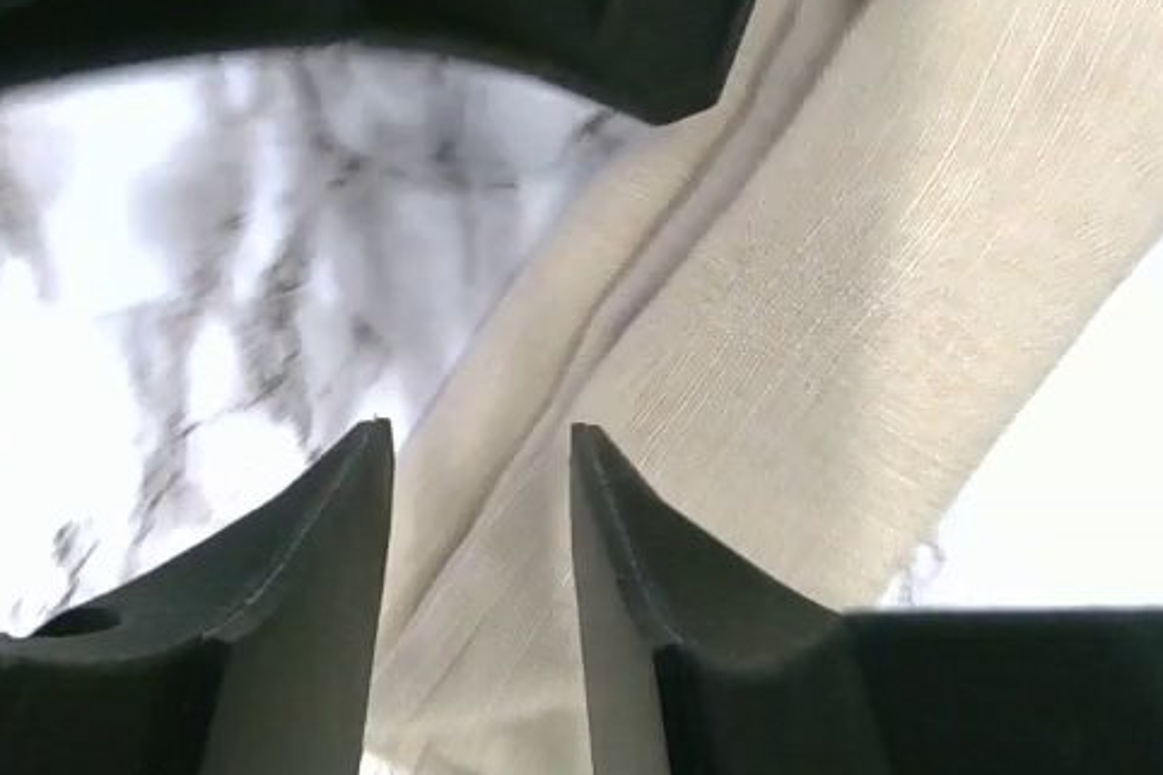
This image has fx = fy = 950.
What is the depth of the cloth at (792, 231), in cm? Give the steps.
Real size ≈ 8.3 cm
Opposite edges: (668, 134), (1017, 408)
Apparent size = √((1017 − 668)² + (408 − 134)²) = 444 px
Distance from the camera = focal length × real size ÷ apparent size = 950 × 8.3 ÷ 444 = 17.8 cm
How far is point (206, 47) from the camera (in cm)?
8.1
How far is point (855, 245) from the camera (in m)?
0.167
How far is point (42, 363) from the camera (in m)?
0.207
